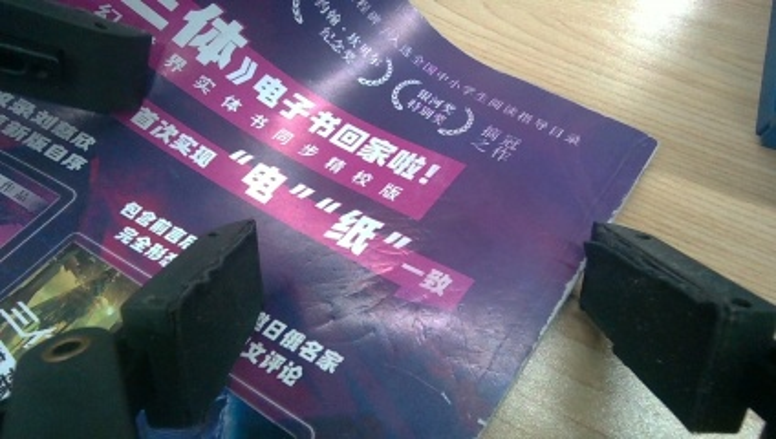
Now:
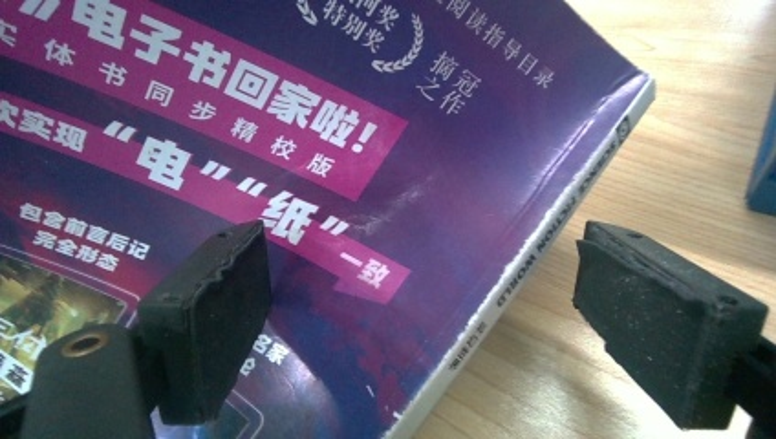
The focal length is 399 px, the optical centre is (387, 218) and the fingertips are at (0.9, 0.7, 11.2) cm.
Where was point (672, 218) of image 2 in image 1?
[686, 152]
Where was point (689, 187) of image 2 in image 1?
[699, 119]
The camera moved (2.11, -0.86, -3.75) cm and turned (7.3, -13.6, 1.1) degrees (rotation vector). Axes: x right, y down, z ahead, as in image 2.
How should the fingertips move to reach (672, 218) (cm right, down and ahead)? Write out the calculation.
In image 1: (686, 152)
Lens distortion: small
Corrected for the turn = (686, 152) rotated by (-7.3, 13.6, -1.1) degrees = (861, 186)
Parallax in x = 861 - 672 = 189 px
Pixels from centre = 861 - 387 = 474 px
Depth = (focal length × move right - pixels from centre × move ahead) / parallax = (399 × 2.11 - 474 × (-3.75)) / 189 = (841.89 - (-1777.5)) / 189 = 2619.39 / 189 = 13.9 cm
Right of the camera = (x - centre x) × depth / focal length = (672 - 387) × 13.9 / 399 = 9.9 cm
Down from the camera = (y - centre y) × depth / focal length = (218 - 218) × 13.9 / 399 = 0.0 cm
Offset = (right, down, depth) - fingertips = (9.9, 0.0, 13.9) - (0.9, 0.7, 11.2) = (9.0, -0.7, 2.7) cm
Would closing now pinch that exact spot? no
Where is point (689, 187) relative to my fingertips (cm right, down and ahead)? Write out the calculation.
In image 1: (699, 119)
Lens distortion: small
Corrected for the turn = (699, 119) rotated by (-7.3, 13.6, -1.1) degrees = (875, 145)
Parallax in x = 875 - 689 = 186 px
Pixels from centre = 875 - 387 = 488 px
Depth = (focal length × move right - pixels from centre × move ahead) / parallax = (399 × 2.11 - 488 × (-3.75)) / 186 = (841.89 - (-1830)) / 186 = 2671.89 / 186 = 14.4 cm
Right of the camera = (x - centre x) × depth / focal length = (689 - 387) × 14.4 / 399 = 10.9 cm
Down from the camera = (y - centre y) × depth / focal length = (187 - 218) × 14.4 / 399 = -1.1 cm
Offset = (right, down, depth) - fingertips = (10.9, -1.1, 14.4) - (0.9, 0.7, 11.2) = (10.0, -1.8, 3.2) cm
Would closing now pinch that exact spot? no
